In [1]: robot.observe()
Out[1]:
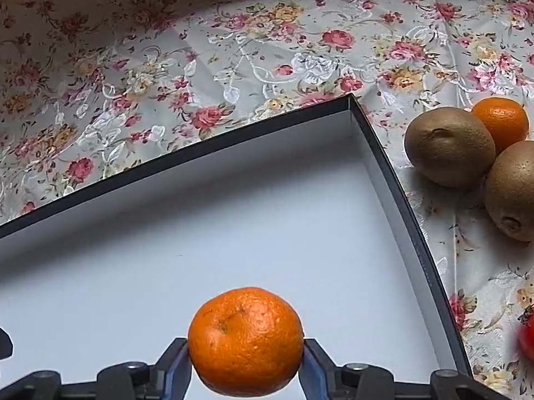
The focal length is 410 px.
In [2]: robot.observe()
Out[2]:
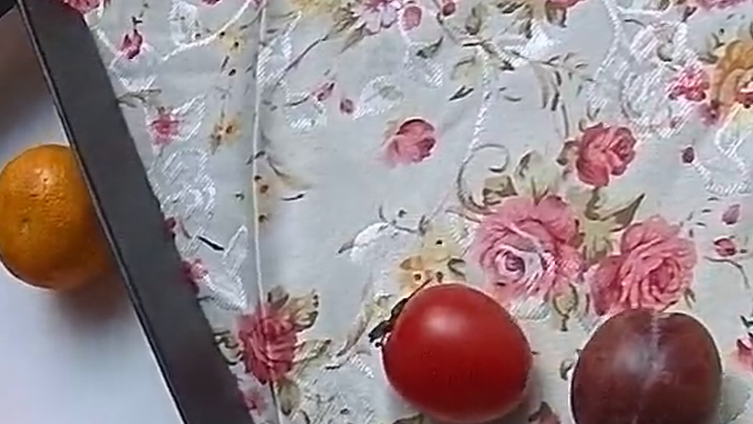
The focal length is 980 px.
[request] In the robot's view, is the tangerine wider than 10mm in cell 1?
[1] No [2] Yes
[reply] 2
